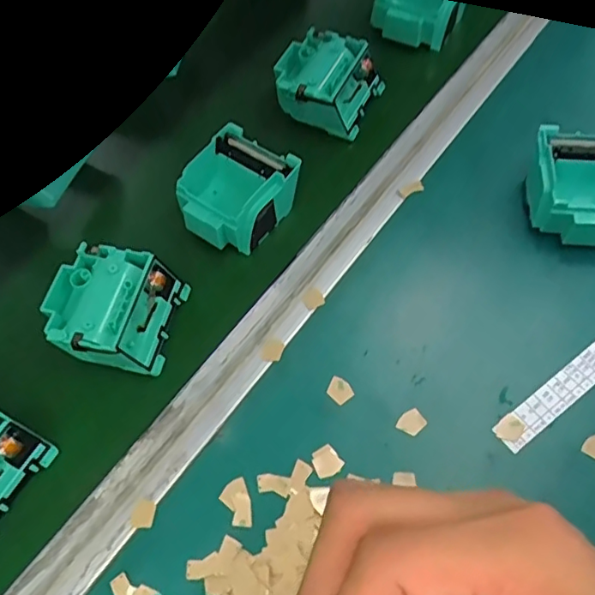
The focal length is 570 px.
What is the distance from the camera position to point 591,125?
1.889 feet

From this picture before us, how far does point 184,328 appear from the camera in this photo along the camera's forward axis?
40.9cm

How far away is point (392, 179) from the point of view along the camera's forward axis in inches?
17.76

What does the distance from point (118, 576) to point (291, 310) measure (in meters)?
0.194

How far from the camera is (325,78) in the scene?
0.466m

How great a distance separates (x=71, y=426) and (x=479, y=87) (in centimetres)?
42.5

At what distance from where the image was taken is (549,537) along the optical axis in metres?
0.148

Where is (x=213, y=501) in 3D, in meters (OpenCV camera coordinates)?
(-0.050, 0.123, 0.343)

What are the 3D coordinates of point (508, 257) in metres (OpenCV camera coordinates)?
(0.154, -0.029, 0.417)

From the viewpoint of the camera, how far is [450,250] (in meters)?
0.422

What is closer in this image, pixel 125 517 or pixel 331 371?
pixel 125 517

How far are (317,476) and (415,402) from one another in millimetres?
79

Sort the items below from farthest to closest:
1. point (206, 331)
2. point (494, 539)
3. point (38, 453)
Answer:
point (206, 331), point (38, 453), point (494, 539)

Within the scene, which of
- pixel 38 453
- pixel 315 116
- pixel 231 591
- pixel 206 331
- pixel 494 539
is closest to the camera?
pixel 494 539

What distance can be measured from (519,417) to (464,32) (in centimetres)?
36.4

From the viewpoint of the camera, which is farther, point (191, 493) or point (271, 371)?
point (271, 371)

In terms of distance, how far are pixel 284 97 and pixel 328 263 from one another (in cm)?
15.6

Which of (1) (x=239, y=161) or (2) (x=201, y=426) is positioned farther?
(1) (x=239, y=161)

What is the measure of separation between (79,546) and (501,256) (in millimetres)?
339

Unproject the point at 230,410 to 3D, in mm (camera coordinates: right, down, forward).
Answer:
(-44, 73, 371)

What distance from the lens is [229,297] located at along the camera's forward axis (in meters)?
0.416

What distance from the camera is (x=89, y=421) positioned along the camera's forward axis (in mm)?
400

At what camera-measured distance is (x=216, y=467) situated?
35.3 centimetres
